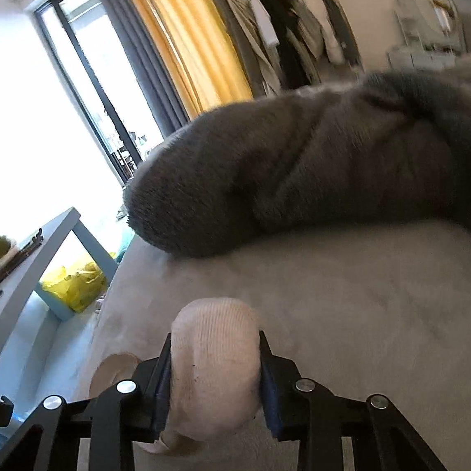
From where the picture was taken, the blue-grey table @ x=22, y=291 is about 48.3 cm away.
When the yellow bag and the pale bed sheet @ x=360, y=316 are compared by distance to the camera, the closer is the pale bed sheet.
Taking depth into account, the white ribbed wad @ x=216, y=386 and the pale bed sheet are 13.1 cm apart.
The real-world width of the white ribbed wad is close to 3.4 cm.
